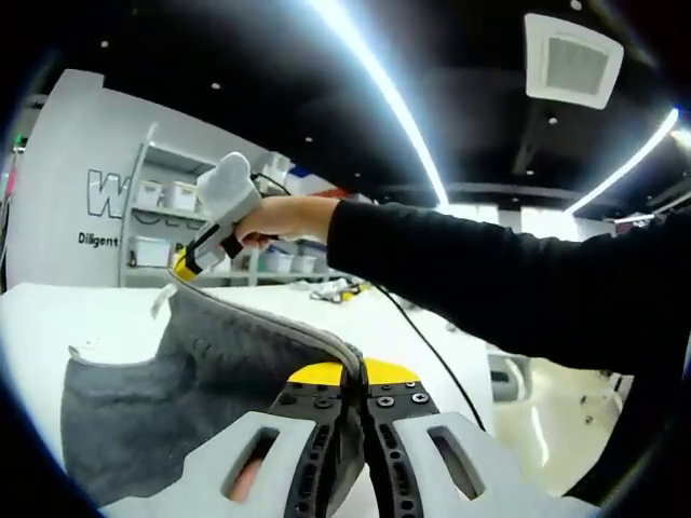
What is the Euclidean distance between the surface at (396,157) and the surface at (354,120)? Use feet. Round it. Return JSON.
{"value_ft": 4}
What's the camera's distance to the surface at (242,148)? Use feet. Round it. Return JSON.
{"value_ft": 9}
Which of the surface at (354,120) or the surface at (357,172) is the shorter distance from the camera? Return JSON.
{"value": "surface at (354,120)"}
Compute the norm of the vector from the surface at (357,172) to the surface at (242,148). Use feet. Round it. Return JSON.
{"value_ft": 8}
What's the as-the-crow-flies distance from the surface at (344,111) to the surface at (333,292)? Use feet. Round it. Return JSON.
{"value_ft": 8}
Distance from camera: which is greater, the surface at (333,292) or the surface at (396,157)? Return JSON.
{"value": "surface at (396,157)"}
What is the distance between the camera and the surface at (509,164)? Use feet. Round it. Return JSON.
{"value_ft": 10}
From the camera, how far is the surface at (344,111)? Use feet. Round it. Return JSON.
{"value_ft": 8}
